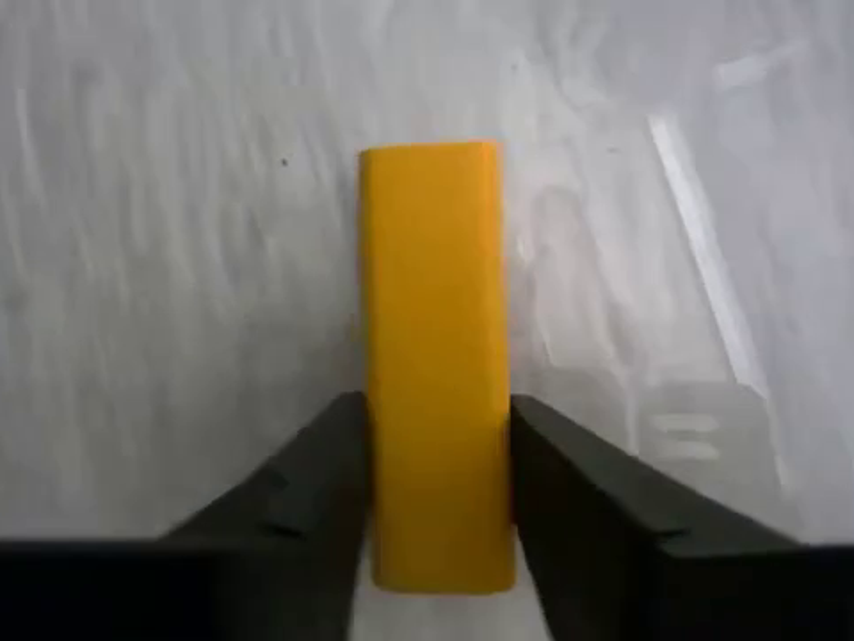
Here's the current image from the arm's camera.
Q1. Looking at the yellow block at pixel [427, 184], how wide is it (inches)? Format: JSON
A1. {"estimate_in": 0.9}

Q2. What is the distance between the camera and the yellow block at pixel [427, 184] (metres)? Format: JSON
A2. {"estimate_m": 0.093}

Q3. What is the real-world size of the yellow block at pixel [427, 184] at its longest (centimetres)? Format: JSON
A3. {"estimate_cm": 7.0}

